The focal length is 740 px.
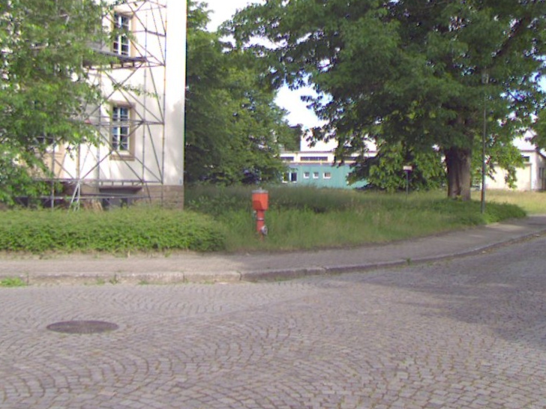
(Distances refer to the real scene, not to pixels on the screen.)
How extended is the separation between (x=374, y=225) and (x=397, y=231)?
671 millimetres

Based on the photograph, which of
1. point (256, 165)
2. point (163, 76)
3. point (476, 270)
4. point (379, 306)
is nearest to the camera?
point (379, 306)

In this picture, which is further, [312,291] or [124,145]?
[124,145]

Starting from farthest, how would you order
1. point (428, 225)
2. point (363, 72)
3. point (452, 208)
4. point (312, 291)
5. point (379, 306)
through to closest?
point (452, 208), point (363, 72), point (428, 225), point (312, 291), point (379, 306)

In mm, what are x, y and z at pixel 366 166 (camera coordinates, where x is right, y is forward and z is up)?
(7395, 60188, 2920)

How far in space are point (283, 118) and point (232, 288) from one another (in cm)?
5602

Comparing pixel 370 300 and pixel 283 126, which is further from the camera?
pixel 283 126

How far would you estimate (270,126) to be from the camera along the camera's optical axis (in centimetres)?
6309

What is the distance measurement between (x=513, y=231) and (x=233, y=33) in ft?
39.6

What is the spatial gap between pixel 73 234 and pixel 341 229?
21.8 ft

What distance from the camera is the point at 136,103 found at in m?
29.6

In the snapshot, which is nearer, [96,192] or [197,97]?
[96,192]

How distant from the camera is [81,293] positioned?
32.5ft

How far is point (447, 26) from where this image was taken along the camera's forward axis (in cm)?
2940

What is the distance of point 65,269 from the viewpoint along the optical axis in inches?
468

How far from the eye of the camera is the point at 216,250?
1430 cm

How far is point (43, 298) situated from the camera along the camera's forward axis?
9330mm

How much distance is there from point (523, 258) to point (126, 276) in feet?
27.0

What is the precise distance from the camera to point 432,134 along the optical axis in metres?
29.1

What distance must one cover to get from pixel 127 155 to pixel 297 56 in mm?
8287

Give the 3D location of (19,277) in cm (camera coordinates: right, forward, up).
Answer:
(-394, 1139, -109)

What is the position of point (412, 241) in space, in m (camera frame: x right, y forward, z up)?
(3.36, 18.32, -0.86)

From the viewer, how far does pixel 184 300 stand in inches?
373
